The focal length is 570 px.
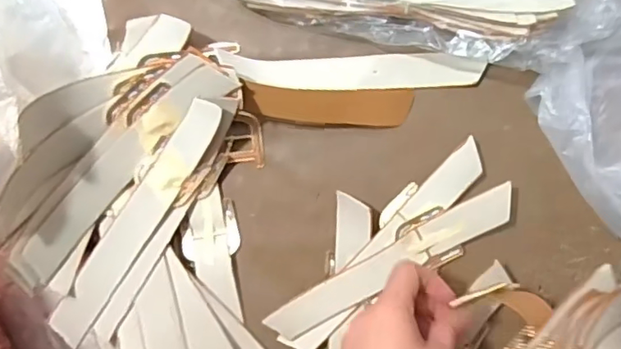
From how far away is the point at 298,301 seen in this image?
486mm

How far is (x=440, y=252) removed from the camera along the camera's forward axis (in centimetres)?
47.3

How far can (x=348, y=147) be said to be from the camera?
492mm

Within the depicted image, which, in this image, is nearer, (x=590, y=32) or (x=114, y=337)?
(x=590, y=32)

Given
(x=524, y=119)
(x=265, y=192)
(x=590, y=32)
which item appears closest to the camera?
(x=590, y=32)

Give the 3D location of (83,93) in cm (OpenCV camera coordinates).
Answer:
(-17.3, -6.4, 47.3)

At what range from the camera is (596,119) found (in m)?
0.440

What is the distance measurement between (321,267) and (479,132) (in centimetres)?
18.1

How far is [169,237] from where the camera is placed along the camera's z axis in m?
0.496

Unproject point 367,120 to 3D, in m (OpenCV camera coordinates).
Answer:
(0.051, -0.047, 0.486)

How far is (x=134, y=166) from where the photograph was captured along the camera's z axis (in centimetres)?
49.6

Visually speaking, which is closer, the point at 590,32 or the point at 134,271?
the point at 590,32

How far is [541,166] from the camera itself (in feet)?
1.523

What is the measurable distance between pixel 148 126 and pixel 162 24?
0.273ft

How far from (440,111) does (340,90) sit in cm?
8.8

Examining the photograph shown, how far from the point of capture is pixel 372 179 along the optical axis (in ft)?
1.625

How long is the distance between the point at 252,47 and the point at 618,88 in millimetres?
318

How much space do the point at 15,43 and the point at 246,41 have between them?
176 millimetres

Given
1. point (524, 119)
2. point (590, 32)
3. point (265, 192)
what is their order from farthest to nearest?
point (265, 192), point (524, 119), point (590, 32)

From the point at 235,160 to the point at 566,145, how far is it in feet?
0.905

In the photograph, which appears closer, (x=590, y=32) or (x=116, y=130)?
(x=590, y=32)

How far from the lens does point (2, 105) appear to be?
1.409 ft

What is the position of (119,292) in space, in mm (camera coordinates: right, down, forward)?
(-150, 94, 491)
